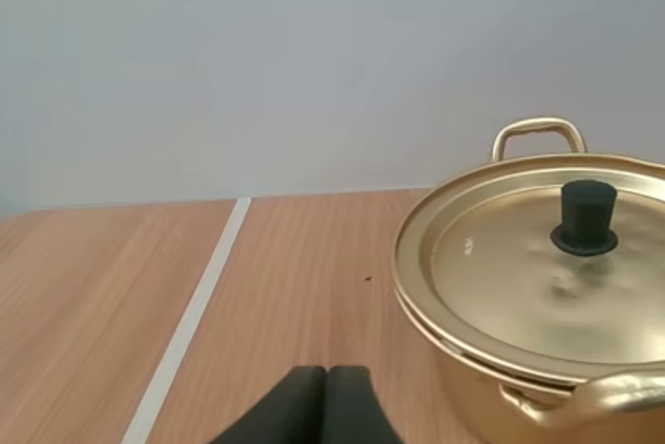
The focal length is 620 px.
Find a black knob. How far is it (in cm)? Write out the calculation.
Pixel: (584, 234)
Edges: (584, 180), (584, 255)
Span in the image = 255 - 180 = 75 px
Physical span ≈ 3.1 cm
Distance from the camera = focal length * physical span / span in the image = 620 * 3.1 / 75 = 25.6 cm
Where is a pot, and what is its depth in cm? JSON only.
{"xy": [605, 298], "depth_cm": 23.6}
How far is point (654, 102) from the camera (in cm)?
43.8
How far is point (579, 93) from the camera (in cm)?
43.7
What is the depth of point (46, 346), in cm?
35.3
